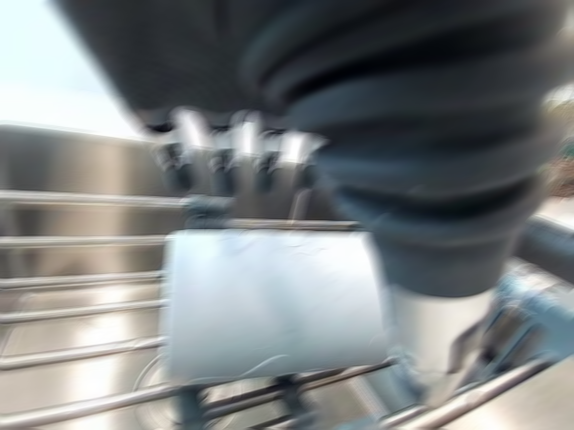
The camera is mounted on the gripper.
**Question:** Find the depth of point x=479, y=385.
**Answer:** 14.0 centimeters

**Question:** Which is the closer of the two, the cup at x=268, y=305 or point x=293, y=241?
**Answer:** The cup at x=268, y=305

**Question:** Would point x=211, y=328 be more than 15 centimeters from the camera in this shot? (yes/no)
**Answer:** No

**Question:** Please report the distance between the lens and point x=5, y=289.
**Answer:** 20.5 centimeters

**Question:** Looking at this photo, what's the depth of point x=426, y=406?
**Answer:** 9.1 centimeters

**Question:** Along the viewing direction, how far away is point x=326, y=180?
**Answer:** 6.8 centimeters

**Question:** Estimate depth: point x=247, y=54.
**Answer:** 5.7 centimeters

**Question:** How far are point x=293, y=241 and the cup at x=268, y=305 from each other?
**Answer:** 3.6 centimeters

